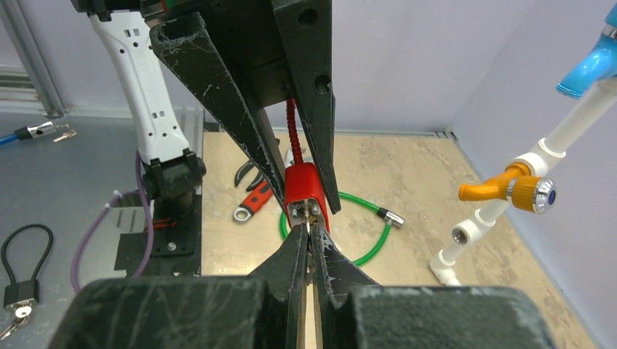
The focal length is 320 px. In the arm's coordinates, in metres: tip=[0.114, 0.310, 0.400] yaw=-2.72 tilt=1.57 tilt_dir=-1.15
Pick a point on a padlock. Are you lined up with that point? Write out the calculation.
Padlock: at (304, 195)
Spot straight below the gripper: below the picture
Gap right in the picture ≈ -0.006 m
Gap up in the picture ≈ 0.015 m
Picture right, in the arm's axes = (cos(yaw), sin(yaw)) = (cos(-2.72), sin(-2.72)) = (-0.912, -0.409)
Picture up, in the arm's axes = (-sin(yaw), cos(yaw)) = (0.409, -0.912)
Move = gap right × picture right + gap up × picture up = -0.006 × (-0.912, -0.409) + 0.015 × (0.409, -0.912) = (0.012, -0.011) m
Goal = tip + move = (0.114, 0.310) + (0.012, -0.011) = (0.126, 0.299) m
Length of the move = √(0.012² + (-0.011)²) = 0.016 m
Lined up (within 0.02 m)? 0.016 < 0.02, so yes
